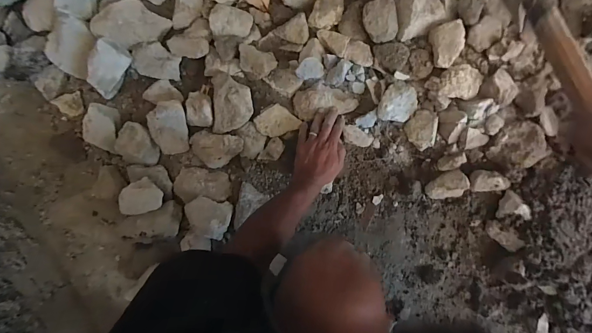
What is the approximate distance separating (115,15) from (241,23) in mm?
278

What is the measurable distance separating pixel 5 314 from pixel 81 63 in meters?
0.531

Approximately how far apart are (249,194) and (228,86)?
22.5 cm

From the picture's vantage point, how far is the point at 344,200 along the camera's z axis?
2.171ft

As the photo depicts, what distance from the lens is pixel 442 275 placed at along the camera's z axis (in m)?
0.642

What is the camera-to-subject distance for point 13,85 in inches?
29.87

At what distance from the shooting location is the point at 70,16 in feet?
2.213

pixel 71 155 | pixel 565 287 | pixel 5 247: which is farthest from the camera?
pixel 71 155

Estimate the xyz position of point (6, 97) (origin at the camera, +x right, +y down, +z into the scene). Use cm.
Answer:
(-70.4, -16.7, 76.1)

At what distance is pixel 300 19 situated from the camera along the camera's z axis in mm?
625

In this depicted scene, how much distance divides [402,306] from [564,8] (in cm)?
63.4

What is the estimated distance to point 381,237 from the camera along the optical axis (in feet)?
2.154

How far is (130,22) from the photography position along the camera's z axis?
680 millimetres

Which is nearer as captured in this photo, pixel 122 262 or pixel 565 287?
pixel 565 287

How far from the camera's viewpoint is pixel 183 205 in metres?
0.674

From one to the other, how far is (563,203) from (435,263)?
0.800 ft

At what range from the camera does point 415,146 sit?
63.7 centimetres

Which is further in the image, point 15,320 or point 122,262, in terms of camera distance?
point 122,262

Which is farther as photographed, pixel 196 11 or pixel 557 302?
pixel 196 11

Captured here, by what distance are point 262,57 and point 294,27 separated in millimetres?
92

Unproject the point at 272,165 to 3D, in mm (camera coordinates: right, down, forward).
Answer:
(-52, -3, 672)

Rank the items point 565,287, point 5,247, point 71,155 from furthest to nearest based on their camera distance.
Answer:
point 71,155
point 5,247
point 565,287

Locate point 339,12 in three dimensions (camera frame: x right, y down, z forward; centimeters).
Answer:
(8.8, -31.0, 62.7)
